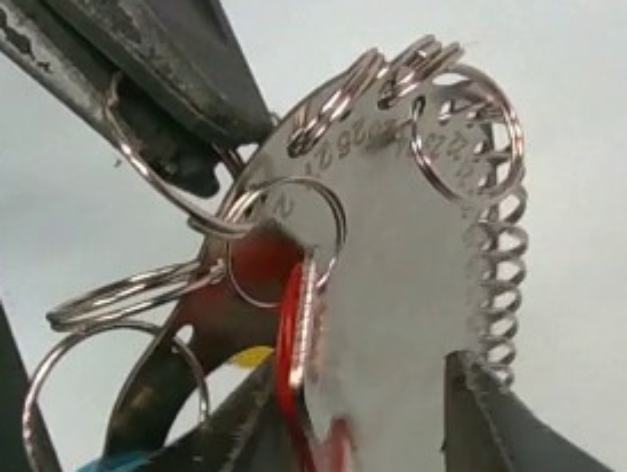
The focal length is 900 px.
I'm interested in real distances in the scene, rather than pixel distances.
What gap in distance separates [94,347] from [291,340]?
0.326 metres

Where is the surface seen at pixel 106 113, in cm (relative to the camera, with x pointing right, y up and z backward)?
(-2.4, 1.4, -10.7)

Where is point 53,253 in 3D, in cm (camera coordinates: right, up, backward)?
(-13.2, -0.9, -46.6)

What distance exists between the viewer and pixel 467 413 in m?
0.114

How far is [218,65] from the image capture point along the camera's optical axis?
0.109 meters

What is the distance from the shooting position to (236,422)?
10.8 cm

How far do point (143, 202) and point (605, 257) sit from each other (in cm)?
24.8

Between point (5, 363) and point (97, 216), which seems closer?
point (5, 363)

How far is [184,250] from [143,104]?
0.363m

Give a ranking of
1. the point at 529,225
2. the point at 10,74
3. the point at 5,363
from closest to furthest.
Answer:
1. the point at 5,363
2. the point at 529,225
3. the point at 10,74

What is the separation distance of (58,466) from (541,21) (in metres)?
0.413

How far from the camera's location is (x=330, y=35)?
58.3 cm

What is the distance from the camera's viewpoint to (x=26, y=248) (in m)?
0.469

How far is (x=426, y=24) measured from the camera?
593mm

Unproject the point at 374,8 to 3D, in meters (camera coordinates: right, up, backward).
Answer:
(0.041, 0.152, -0.604)

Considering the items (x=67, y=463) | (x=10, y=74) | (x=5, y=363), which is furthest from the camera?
(x=10, y=74)

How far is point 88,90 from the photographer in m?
0.107

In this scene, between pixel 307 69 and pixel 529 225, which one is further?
pixel 307 69

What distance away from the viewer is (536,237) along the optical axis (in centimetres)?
47.3

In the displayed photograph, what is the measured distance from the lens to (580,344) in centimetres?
42.8

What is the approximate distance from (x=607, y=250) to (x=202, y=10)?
0.392 meters

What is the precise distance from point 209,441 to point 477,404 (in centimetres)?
3.5
